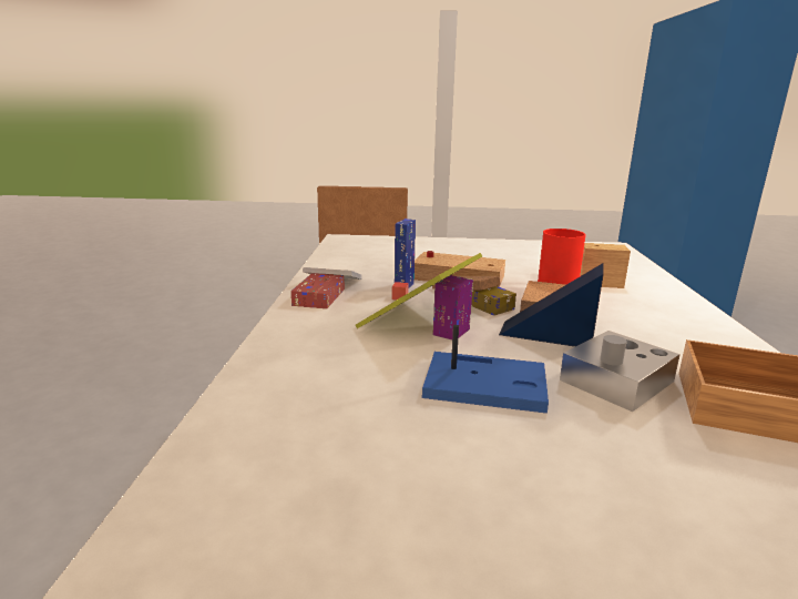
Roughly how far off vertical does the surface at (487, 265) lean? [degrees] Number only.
89
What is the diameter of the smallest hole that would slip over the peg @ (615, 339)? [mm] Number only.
25
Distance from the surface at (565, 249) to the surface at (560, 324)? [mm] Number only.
186
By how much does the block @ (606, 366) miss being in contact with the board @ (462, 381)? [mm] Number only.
18
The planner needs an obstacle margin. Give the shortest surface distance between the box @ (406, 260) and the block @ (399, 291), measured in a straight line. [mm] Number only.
20
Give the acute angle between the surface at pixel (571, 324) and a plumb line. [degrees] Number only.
0
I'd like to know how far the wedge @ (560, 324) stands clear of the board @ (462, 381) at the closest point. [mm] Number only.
93
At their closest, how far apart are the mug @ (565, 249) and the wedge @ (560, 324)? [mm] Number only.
117
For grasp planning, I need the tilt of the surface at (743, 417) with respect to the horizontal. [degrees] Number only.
90
